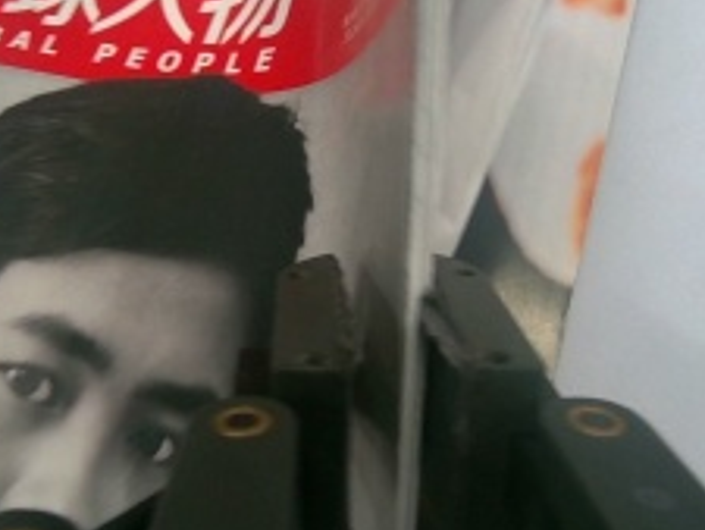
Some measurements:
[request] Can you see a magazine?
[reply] yes
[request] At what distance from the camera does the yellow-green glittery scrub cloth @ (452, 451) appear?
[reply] not found
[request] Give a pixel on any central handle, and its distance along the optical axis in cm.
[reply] no central handle in view
